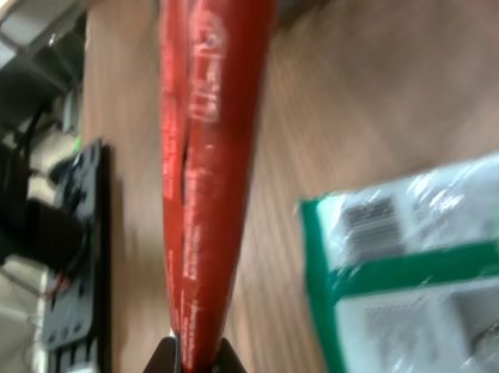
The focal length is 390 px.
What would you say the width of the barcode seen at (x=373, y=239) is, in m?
Just about 0.030 meters.

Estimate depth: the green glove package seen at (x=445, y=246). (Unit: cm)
That's 21.3 centimeters.

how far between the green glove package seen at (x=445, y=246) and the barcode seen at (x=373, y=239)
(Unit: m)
Around 0.037 meters.

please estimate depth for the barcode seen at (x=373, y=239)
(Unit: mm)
Looks like 234 millimeters.

